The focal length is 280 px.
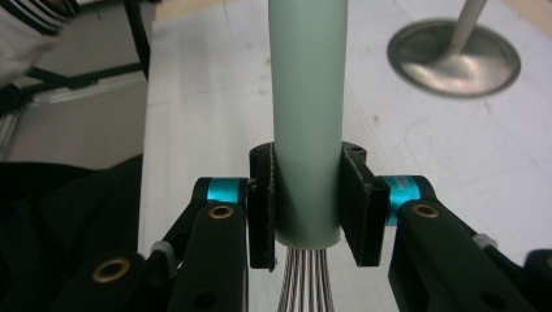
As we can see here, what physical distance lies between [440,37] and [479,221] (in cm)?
24.1

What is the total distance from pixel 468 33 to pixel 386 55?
8.7 cm

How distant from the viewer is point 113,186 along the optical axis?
413 mm

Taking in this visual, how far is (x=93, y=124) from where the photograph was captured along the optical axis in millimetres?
1305

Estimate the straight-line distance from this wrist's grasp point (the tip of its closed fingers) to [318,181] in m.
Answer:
0.020

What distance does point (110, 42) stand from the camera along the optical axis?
167.4cm

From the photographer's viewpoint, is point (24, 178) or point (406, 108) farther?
point (24, 178)

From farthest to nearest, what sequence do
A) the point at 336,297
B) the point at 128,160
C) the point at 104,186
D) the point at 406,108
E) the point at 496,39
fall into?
1. the point at 128,160
2. the point at 104,186
3. the point at 496,39
4. the point at 406,108
5. the point at 336,297

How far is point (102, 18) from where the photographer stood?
1.841 metres

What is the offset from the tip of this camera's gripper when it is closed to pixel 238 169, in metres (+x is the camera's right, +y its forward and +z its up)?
(-0.046, 0.176, -0.005)

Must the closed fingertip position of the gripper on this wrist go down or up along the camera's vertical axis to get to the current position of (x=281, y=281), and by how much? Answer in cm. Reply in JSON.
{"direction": "down", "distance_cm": 9.2}

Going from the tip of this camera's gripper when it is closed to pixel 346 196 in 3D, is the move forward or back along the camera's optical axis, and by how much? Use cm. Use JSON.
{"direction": "back", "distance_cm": 2.0}

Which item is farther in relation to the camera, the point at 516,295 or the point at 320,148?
the point at 320,148

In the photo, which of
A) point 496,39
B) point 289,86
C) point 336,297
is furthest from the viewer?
point 496,39

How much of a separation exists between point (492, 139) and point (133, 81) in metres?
1.533

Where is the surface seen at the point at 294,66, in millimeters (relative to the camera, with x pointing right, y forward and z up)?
(6, 86, 27)

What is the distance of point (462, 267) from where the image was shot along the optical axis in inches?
2.07

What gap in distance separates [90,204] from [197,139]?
21.5 cm

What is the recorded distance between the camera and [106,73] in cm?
145.3

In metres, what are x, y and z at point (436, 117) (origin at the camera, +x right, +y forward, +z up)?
(0.170, 0.296, 0.041)

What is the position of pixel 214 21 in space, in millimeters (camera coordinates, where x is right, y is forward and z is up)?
(-96, 444, 214)

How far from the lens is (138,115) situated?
130.0cm

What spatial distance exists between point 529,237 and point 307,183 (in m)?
0.237

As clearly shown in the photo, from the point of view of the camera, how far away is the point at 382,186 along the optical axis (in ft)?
0.250

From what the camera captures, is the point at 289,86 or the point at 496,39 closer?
the point at 289,86

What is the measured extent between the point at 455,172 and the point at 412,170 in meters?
0.038

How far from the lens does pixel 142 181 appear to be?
29.5 centimetres
